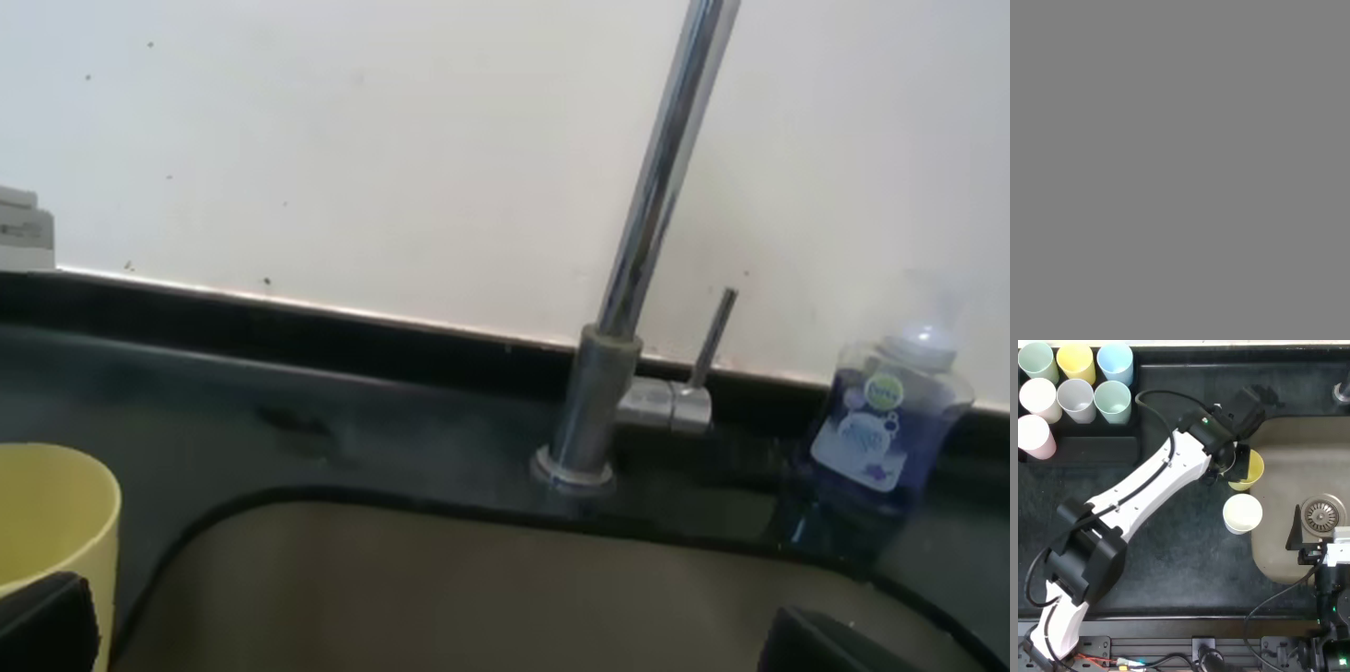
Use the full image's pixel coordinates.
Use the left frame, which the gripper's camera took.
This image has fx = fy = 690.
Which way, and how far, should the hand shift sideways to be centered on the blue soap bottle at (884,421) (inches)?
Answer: 11.2 inches right.
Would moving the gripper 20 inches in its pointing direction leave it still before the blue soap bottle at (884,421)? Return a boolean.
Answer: False
